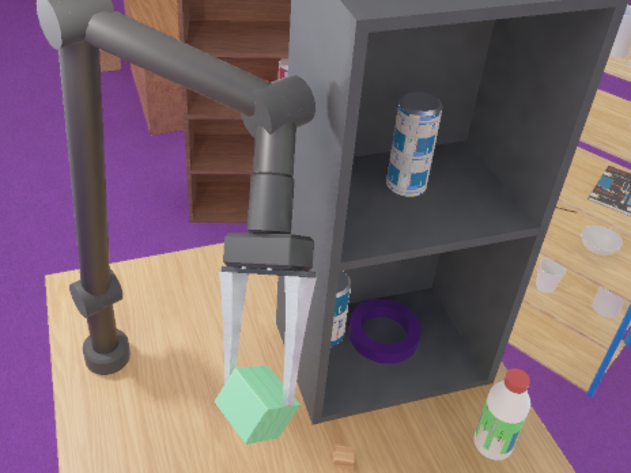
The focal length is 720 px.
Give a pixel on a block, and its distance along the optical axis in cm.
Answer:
(254, 404), 68.0 cm

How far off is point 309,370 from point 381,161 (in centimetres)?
31.1

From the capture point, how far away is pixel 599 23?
29.61 inches

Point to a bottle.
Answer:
(503, 416)

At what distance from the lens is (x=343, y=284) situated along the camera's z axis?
1090 millimetres

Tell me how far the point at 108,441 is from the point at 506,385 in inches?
21.63

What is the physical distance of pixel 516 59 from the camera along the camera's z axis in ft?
2.96

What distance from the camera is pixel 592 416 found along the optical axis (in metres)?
2.19

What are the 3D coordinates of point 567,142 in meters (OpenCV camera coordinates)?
(0.289, -0.110, 0.840)

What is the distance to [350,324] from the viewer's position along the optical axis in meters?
1.16

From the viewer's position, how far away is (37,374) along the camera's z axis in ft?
7.00

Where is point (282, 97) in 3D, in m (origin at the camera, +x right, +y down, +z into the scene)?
(-0.033, -0.138, 0.702)

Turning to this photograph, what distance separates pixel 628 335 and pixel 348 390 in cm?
156.8

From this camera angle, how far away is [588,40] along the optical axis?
77.3 cm

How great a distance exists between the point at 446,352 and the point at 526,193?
1.103ft

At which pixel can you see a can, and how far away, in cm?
(414,143), 89.0 cm

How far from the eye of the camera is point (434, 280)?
125.3cm
